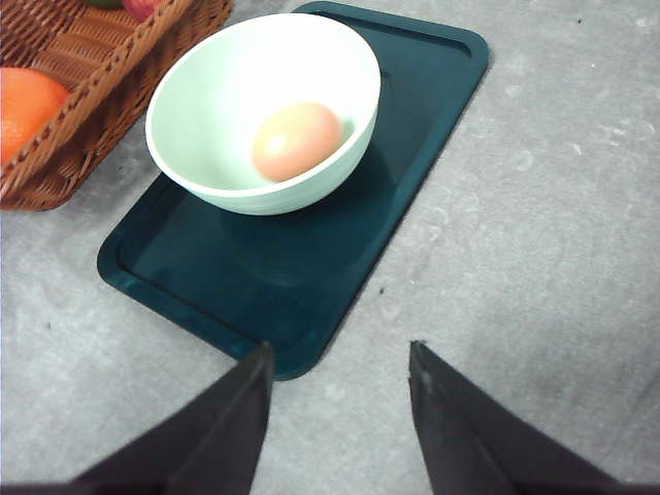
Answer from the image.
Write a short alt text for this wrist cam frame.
A gripper hovers over a grey surface near a dark tray holding a pale bowl with an egg-shaped object in it, beside a wicker basket.
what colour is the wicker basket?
Brown
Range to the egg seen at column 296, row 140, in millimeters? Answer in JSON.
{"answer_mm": 262}
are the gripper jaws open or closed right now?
Open
